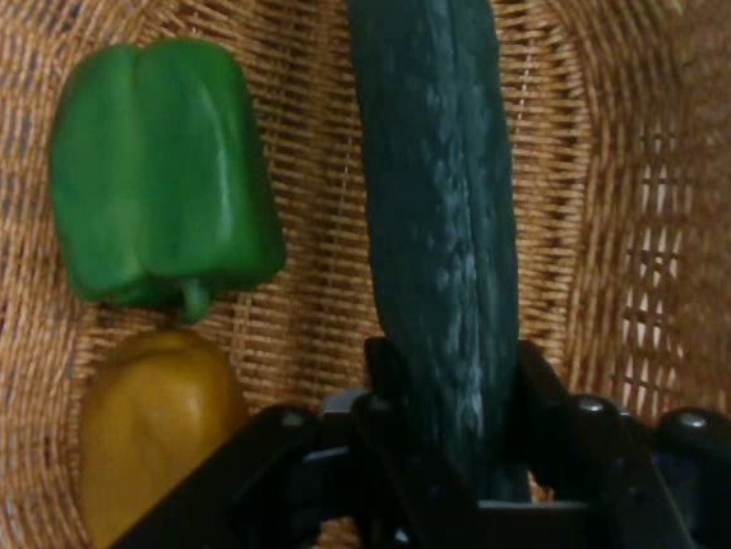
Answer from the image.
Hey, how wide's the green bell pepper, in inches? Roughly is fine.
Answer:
3 inches or so.
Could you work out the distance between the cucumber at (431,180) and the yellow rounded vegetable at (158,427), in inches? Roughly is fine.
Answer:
Around 5 inches, point to point.
